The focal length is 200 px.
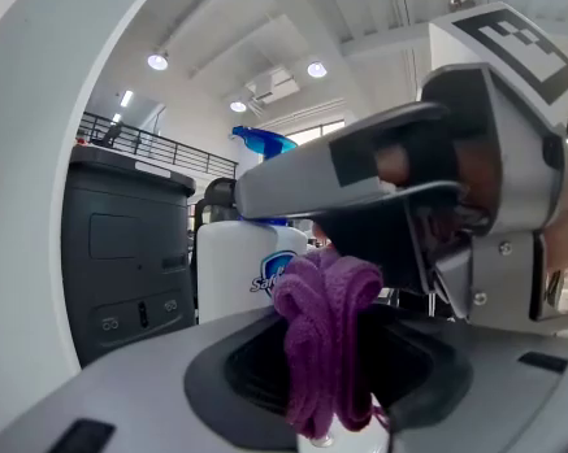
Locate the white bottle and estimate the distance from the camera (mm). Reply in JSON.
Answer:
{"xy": [242, 266], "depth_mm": 119}

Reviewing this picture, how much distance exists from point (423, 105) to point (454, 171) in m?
0.035

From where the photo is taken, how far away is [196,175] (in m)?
5.829

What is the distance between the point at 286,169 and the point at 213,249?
0.068m

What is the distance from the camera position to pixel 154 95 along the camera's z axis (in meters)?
4.284

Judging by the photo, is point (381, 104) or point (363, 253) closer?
point (363, 253)

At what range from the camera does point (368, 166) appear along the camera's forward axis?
0.078 metres

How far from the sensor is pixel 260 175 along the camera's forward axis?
10.7 cm

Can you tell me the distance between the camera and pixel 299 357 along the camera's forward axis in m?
0.069

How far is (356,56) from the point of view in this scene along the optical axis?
134.4 cm

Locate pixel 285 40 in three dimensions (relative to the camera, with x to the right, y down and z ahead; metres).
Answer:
(-0.154, -4.501, 3.636)

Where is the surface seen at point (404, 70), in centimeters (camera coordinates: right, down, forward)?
(131.0, -177.1, 155.1)

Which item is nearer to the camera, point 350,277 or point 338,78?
point 350,277

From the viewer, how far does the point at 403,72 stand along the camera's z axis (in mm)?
1578

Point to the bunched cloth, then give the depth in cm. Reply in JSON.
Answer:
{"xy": [325, 344], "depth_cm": 6.6}

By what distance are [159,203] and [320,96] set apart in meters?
5.533

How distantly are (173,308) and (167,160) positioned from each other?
5.563m

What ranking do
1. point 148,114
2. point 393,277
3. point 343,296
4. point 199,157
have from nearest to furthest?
point 343,296 < point 393,277 < point 148,114 < point 199,157

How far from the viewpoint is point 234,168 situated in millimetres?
7120
